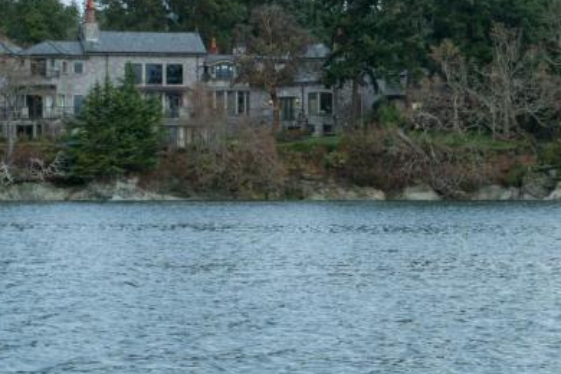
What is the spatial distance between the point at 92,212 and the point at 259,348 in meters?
49.6

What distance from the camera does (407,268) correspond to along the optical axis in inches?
1666

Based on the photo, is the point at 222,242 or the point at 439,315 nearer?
the point at 439,315

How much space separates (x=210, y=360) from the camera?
24.2 meters

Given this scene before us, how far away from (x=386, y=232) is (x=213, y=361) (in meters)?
35.7

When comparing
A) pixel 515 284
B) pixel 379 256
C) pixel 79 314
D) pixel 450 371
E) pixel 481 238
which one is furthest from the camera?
pixel 481 238

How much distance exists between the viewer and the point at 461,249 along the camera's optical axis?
4985 centimetres

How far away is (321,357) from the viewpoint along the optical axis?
24.9 m

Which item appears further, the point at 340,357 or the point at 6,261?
the point at 6,261

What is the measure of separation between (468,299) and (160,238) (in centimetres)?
2203

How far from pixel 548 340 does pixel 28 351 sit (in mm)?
11364

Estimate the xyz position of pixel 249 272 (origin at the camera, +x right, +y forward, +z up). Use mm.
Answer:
(-1040, 39928, -2789)

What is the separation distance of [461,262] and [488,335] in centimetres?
1653

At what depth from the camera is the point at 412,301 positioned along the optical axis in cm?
3368

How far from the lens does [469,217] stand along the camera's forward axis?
71452 mm

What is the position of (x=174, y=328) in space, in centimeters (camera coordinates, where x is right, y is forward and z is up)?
(-245, 2806, -327)

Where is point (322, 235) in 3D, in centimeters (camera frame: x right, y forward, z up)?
(190, 5661, -220)

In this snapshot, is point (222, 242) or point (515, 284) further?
point (222, 242)

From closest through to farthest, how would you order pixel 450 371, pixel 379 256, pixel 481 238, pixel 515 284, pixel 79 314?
pixel 450 371 → pixel 79 314 → pixel 515 284 → pixel 379 256 → pixel 481 238

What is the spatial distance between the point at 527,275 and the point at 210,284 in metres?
10.6

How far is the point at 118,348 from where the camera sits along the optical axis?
82.8 ft

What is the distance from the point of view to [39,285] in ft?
117

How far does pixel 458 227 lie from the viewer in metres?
62.8
